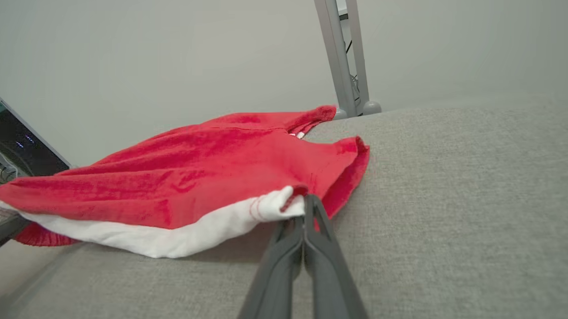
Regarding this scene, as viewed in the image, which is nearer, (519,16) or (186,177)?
(186,177)

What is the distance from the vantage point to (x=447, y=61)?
0.458 meters

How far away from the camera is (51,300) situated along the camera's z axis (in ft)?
0.625

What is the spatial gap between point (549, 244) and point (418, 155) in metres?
0.095

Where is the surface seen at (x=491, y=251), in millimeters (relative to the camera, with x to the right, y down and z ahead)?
(102, 45, 111)

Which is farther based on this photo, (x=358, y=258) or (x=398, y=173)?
(x=398, y=173)

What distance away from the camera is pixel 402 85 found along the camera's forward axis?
1.666 ft

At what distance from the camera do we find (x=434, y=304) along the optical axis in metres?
0.102

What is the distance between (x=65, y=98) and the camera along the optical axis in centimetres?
73.8

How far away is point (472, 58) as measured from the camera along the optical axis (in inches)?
17.41

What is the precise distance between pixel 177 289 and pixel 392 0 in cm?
51.2

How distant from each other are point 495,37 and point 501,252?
0.474 metres

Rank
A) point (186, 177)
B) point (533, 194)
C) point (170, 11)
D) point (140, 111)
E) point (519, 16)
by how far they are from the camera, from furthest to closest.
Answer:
point (140, 111), point (170, 11), point (519, 16), point (186, 177), point (533, 194)

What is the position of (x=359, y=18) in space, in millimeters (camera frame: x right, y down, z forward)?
(135, -254, 459)

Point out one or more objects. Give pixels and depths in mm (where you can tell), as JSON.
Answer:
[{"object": "garment", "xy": [177, 186], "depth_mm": 211}, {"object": "dark screen", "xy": [15, 145]}]

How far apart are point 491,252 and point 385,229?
5.2 cm

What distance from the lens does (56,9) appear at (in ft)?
1.898

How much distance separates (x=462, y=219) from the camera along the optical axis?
130 millimetres
